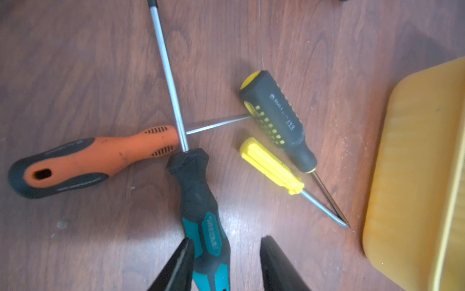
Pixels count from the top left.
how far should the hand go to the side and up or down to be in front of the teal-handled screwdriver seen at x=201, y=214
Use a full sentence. The horizontal and vertical correction to target the teal-handled screwdriver seen at x=201, y=214 is 18 millimeters to the left and 5 millimeters up.
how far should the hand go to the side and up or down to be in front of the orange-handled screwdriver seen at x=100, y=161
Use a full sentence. The horizontal and vertical correction to target the orange-handled screwdriver seen at x=100, y=161 is 72 millimeters to the left and 41 millimeters up.
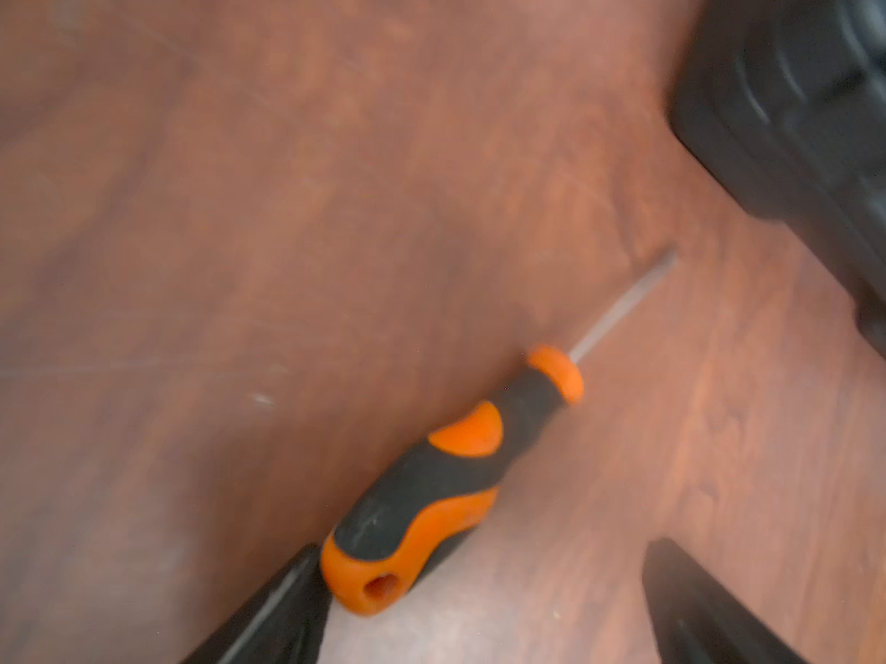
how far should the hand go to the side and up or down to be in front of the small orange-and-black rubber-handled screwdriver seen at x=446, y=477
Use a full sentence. The horizontal and vertical correction to target the small orange-and-black rubber-handled screwdriver seen at x=446, y=477 is 11 millimeters to the left and 21 millimeters up.
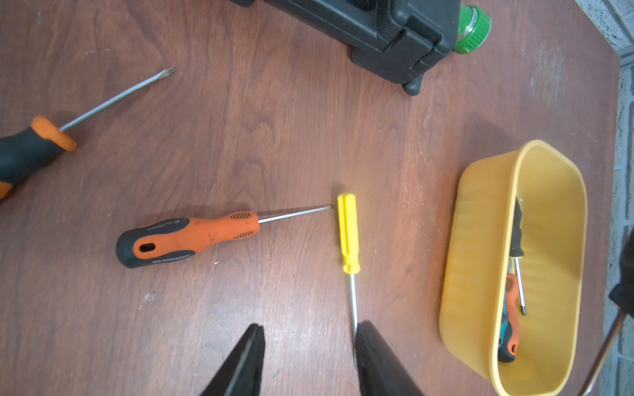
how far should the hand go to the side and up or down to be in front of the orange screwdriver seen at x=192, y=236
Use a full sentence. The horizontal and vertical correction to target the orange screwdriver seen at x=192, y=236 is 76 millimeters to the left and 7 millimeters up.
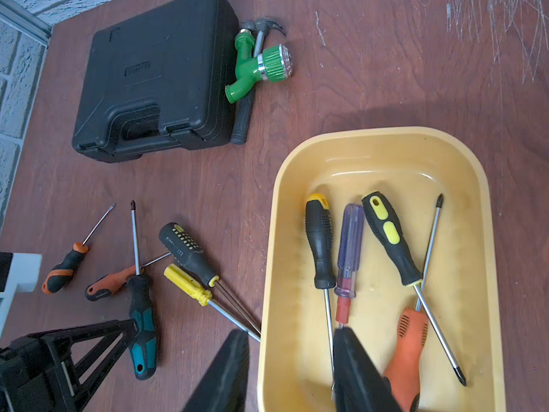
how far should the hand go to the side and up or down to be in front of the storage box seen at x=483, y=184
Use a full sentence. The horizontal and vertical correction to target the storage box seen at x=483, y=184 is 133 millimeters to the right and 3 millimeters up.
